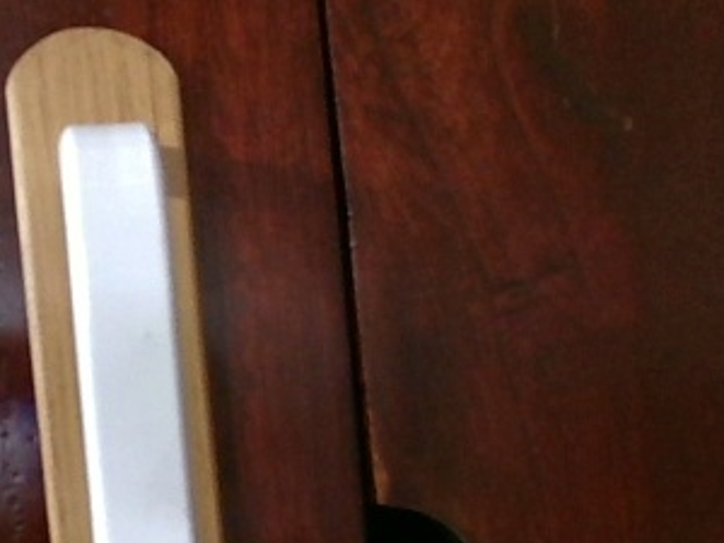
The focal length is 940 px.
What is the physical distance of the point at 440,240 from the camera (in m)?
0.170

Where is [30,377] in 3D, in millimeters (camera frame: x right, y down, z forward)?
(-55, 18, 150)

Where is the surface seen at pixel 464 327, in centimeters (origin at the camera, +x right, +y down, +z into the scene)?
(1.8, 1.0, 17.0)

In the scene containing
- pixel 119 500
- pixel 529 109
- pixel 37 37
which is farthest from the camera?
pixel 529 109

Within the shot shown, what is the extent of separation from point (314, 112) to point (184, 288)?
0.129 feet

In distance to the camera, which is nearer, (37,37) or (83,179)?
(83,179)

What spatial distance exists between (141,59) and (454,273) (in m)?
0.066

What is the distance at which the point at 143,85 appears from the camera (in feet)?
0.514

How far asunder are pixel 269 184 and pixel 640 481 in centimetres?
8.8

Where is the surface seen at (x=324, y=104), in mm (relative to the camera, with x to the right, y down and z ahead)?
(-7, -29, 167)

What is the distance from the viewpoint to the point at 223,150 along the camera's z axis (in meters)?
0.162

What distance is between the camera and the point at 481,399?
0.170 m

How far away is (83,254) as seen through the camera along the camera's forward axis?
0.130 m

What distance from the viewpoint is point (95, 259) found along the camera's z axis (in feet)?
0.428

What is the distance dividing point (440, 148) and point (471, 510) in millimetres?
65

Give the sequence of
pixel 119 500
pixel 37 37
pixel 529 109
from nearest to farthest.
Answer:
pixel 119 500
pixel 37 37
pixel 529 109

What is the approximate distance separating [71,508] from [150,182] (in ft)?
0.181

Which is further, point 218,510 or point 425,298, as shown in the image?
point 425,298

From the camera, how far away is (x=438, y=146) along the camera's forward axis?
0.562ft

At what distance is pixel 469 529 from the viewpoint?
168 mm

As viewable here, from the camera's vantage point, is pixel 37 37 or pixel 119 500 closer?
pixel 119 500

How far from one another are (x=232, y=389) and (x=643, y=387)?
0.077m

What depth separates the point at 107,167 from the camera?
132 millimetres
